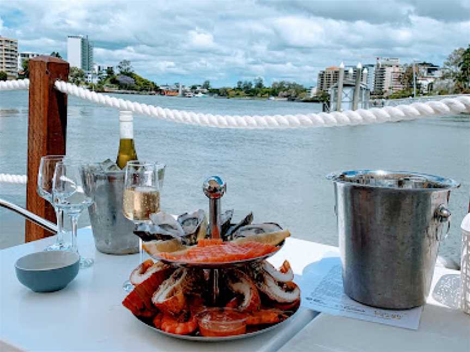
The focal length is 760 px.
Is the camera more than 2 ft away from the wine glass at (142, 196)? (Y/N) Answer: Y.
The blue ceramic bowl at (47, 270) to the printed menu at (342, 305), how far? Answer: 1.6 ft or so.
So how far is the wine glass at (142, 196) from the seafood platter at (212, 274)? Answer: Roughly 0.9 ft in a straight line.
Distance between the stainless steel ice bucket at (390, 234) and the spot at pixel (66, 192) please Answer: Close to 2.1 ft.
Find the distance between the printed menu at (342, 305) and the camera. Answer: Its depth is about 4.2 ft.
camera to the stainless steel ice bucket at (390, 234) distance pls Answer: About 4.0 ft from the camera.
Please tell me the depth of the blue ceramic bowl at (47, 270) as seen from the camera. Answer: It's 4.1 ft away.
